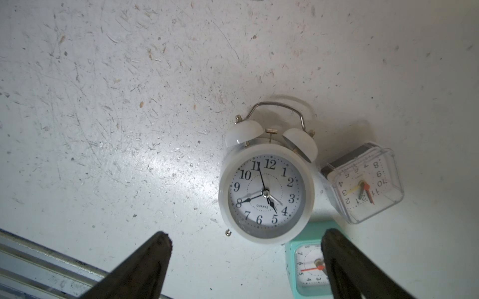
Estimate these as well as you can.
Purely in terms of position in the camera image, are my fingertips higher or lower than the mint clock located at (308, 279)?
In the camera image, the fingertips appear higher than the mint clock located at (308, 279).
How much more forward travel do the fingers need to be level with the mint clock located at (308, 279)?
Around 3.6 cm to go.
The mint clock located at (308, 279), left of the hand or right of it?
Looks like right.
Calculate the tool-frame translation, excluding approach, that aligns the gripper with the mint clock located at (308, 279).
The gripper should go 6.6 cm right and 10.5 cm down.
